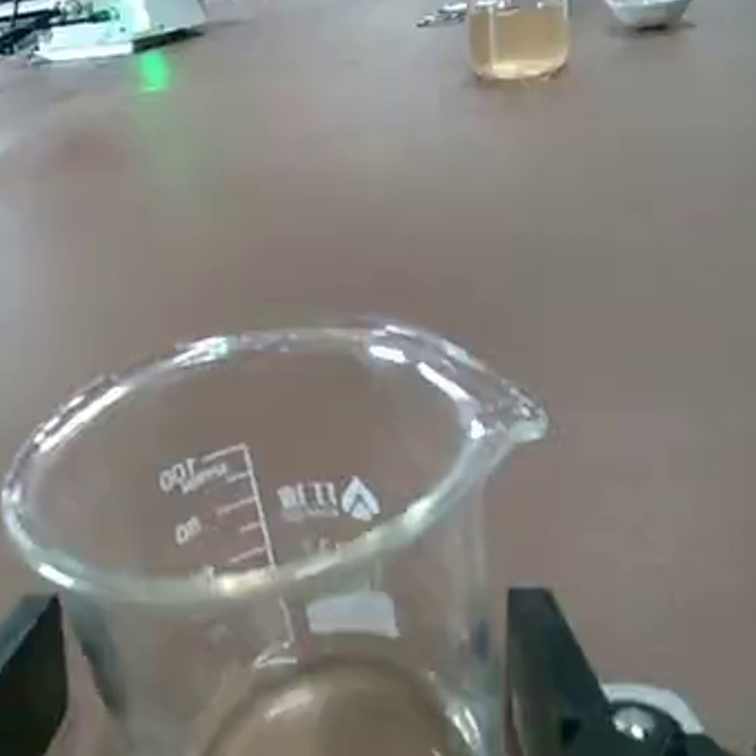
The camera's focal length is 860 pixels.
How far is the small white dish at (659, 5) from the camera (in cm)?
65.1
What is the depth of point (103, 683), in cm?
13.9
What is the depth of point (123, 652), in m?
0.122
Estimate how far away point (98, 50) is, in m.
1.085
